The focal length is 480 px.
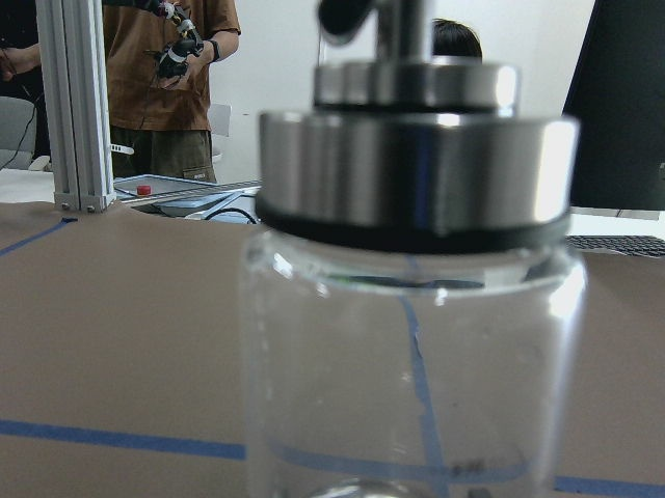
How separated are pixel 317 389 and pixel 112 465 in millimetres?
104

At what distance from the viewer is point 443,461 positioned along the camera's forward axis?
0.763 ft

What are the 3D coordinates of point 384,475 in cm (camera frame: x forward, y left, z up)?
(22.0, -2.3, -10.5)

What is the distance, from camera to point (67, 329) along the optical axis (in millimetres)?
347

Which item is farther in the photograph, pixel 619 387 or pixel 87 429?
pixel 619 387

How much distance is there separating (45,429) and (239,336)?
136 mm

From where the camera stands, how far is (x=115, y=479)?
222 mm

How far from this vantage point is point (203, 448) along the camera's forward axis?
0.24m

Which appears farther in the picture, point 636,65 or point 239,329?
point 636,65

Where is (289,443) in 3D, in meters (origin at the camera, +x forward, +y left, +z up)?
(0.242, 0.022, -0.099)

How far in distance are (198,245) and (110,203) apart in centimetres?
16.6

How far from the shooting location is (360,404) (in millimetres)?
243

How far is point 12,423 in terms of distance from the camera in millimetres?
251

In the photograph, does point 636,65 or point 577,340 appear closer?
point 577,340

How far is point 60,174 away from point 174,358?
39.1cm

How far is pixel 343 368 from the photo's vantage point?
0.26m

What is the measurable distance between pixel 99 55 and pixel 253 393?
475 mm

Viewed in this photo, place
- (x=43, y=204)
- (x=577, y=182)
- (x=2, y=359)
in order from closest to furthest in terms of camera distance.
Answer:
(x=2, y=359) < (x=43, y=204) < (x=577, y=182)

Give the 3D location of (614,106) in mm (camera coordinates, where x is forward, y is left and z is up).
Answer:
(654, -383, 193)

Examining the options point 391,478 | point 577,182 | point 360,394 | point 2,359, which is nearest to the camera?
point 391,478

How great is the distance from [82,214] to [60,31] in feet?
0.69

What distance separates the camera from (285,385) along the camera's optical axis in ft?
0.87

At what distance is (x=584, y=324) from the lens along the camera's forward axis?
1.361 feet
